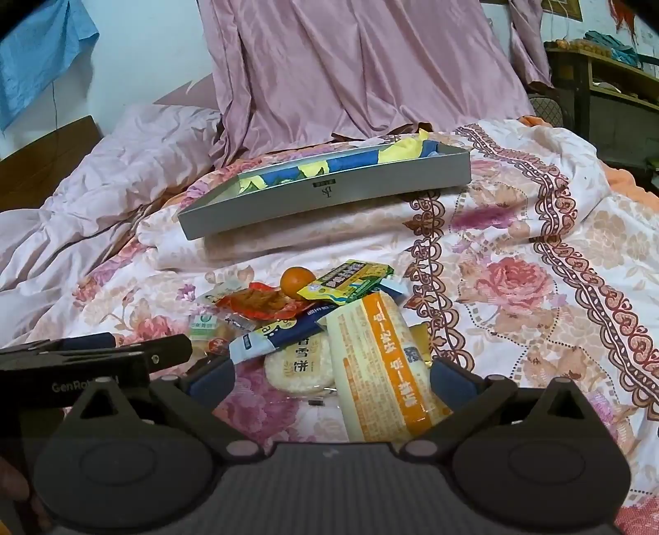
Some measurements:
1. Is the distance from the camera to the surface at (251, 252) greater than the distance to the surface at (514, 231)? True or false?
True.
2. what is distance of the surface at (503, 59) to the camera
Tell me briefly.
72.9 centimetres.
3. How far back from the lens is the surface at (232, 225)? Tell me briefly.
I'd estimate 33.8 centimetres.
